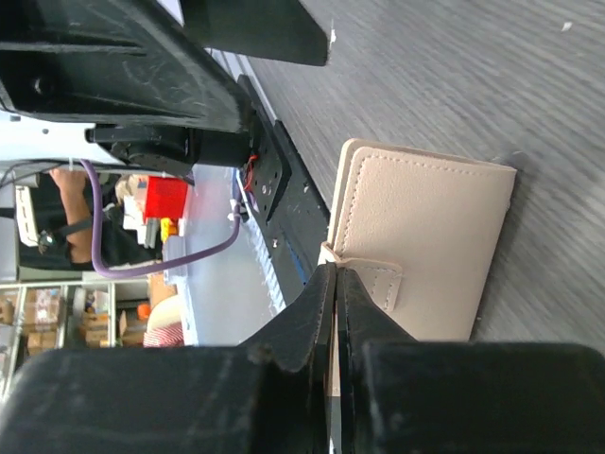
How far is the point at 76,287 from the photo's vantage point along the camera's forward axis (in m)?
4.18

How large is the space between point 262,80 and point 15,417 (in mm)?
465

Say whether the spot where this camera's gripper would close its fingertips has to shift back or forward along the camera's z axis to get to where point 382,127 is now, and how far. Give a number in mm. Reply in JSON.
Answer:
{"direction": "forward", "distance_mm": 103}

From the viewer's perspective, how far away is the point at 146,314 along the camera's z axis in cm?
416.8

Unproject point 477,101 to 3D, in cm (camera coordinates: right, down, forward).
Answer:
(8.2, -5.8, 18.3)

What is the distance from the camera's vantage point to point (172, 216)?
2.856 feet

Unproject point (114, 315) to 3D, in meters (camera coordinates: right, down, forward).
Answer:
(-1.799, 0.853, 4.122)

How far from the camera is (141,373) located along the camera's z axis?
34 mm

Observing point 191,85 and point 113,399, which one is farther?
point 191,85

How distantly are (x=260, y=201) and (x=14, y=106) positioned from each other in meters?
0.29

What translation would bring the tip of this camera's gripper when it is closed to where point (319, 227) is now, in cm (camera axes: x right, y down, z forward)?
(0.2, -1.7, 17.6)

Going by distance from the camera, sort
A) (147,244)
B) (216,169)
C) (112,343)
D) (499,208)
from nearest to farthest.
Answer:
(499,208) → (216,169) → (147,244) → (112,343)

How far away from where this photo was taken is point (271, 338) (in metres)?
0.08

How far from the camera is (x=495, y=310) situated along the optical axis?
17.1 cm

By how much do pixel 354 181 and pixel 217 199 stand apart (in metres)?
0.49

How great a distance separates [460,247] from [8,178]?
76.0 cm

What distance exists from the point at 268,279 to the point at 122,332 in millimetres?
4015

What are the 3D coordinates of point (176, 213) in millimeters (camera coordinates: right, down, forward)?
(-255, -28, 864)

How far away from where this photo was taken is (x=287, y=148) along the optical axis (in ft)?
1.26

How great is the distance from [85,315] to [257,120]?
4247 millimetres

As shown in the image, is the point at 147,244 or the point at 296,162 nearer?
the point at 296,162

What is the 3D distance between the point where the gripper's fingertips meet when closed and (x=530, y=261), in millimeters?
80

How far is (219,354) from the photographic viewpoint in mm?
35

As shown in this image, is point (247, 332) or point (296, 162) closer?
point (296, 162)

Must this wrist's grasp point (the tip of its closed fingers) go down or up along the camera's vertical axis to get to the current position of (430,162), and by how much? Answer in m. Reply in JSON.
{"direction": "up", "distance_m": 0.040}

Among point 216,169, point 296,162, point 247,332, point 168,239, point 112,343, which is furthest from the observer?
point 112,343

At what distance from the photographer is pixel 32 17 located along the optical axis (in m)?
0.14
